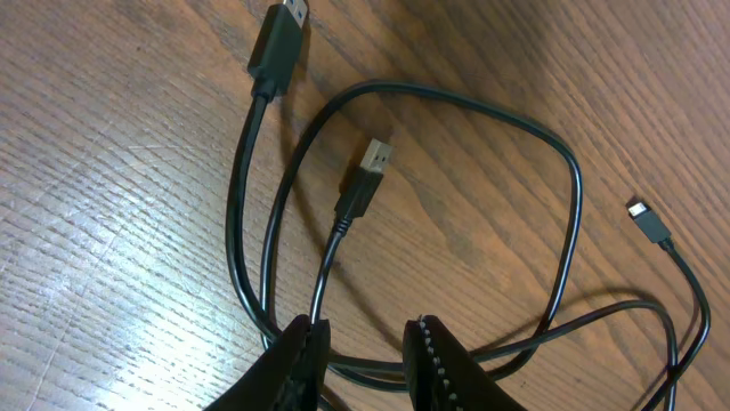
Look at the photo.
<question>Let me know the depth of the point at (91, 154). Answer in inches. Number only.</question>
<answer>5.2</answer>
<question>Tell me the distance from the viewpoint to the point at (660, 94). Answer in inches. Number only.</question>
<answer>7.4</answer>
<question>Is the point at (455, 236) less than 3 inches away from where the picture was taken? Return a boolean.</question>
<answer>false</answer>
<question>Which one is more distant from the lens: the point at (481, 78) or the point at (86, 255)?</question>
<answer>point at (481, 78)</answer>
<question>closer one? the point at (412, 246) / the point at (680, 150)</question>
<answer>point at (412, 246)</answer>
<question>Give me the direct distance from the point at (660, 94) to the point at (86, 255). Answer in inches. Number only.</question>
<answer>10.7</answer>
